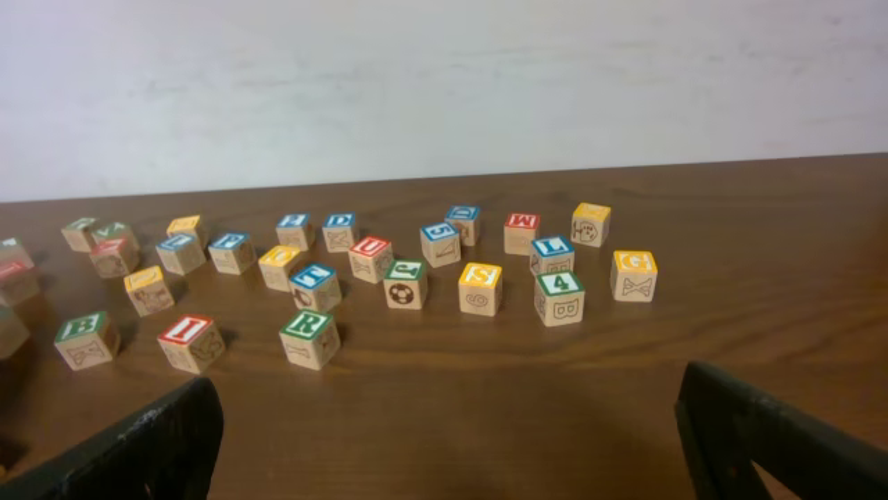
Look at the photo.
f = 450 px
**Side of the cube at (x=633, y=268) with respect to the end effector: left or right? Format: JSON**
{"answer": "right"}

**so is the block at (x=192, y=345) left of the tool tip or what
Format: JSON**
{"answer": true}

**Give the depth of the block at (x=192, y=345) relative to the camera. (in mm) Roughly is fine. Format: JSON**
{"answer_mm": 327}

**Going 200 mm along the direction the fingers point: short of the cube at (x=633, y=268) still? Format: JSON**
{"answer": true}

